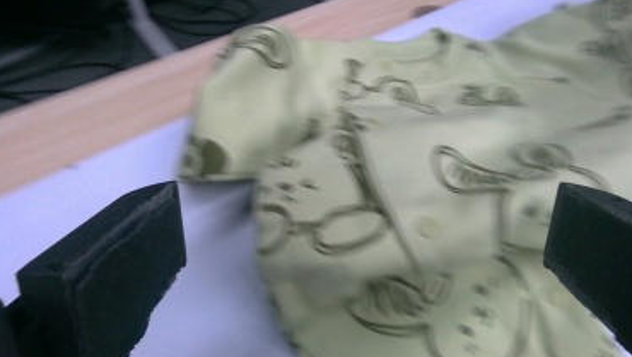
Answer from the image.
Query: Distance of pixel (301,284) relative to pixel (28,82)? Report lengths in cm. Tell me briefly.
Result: Straight-line distance, pixel (28,82) to pixel (301,284): 149.4 centimeters.
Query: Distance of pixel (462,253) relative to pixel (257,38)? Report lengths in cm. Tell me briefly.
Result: Straight-line distance, pixel (257,38) to pixel (462,253): 15.8 centimeters.
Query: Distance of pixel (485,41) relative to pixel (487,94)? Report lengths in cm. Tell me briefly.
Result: Straight-line distance, pixel (487,94) to pixel (485,41): 7.1 centimeters.
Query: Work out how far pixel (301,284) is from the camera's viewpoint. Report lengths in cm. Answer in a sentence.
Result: Looking through the camera, pixel (301,284) is about 15.4 centimeters away.
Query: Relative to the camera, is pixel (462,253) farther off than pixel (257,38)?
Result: nope
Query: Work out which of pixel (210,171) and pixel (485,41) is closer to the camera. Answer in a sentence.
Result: In the depth comparison of pixel (210,171) and pixel (485,41), the closer one is pixel (210,171).
